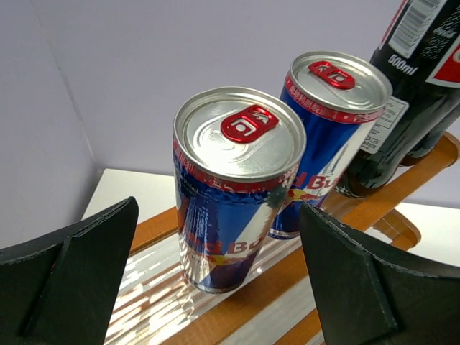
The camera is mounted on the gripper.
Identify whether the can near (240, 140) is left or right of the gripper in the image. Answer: right
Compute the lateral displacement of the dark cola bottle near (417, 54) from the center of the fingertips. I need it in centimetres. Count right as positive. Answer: +11.4
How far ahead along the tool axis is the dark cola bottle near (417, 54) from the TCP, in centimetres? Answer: 7.5
